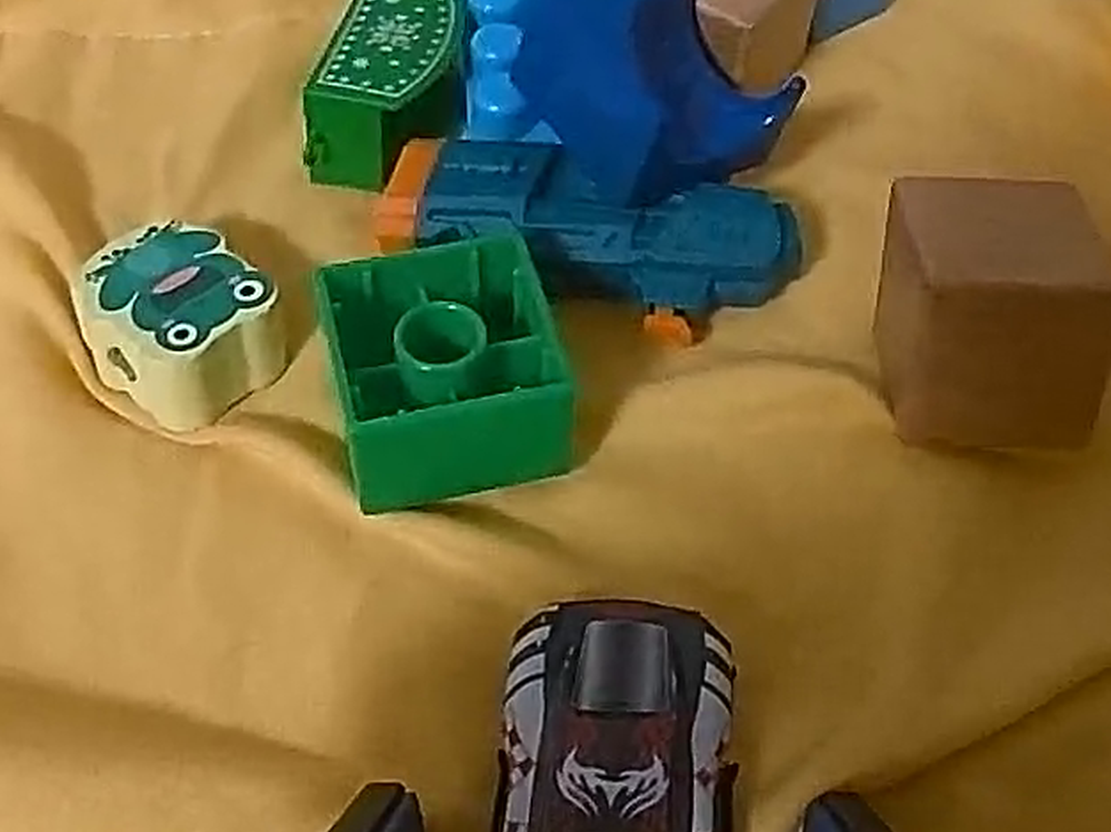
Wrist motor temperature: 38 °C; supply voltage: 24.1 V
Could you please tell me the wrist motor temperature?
It is 38 °C.
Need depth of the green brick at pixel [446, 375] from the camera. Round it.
16 cm
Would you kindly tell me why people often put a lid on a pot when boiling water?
A lid keeps heat and steam in, so the water boils faster.
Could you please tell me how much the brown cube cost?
I'm sorry, but I can't tell its price from the photo.
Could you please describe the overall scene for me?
Several toys and blocks are spread out on a wrinkled yellow cloth. They include a toy car near the bottom, a green building brick, a block with a frog picture, a brown cube, and a blue and orange toy next to a shiny blue object. Two dark tips, probably the gripper's, show at the bottom edge on either side of the car.
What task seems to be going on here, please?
The gripper seems to be picking up or placing the toy car on the cloth.
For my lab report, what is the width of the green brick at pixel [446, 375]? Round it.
3 cm
